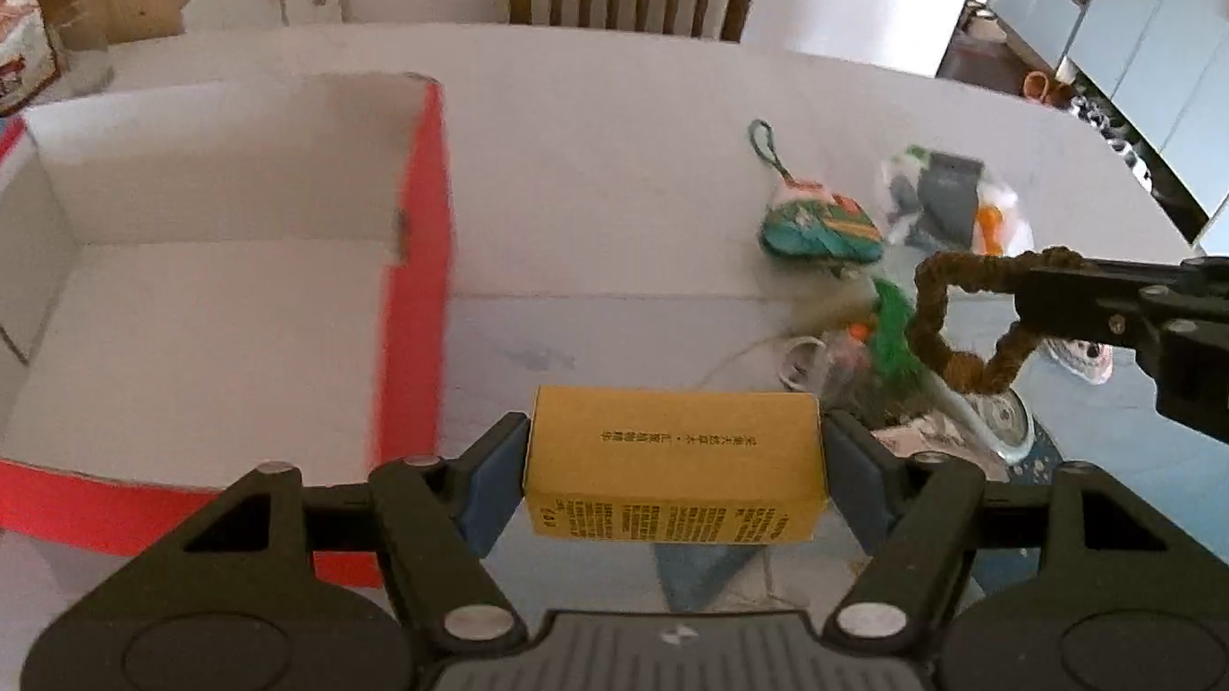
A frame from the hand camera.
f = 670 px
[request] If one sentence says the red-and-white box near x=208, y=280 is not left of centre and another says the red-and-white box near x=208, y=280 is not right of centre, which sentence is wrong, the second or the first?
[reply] the first
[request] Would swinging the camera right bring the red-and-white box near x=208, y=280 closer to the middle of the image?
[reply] no
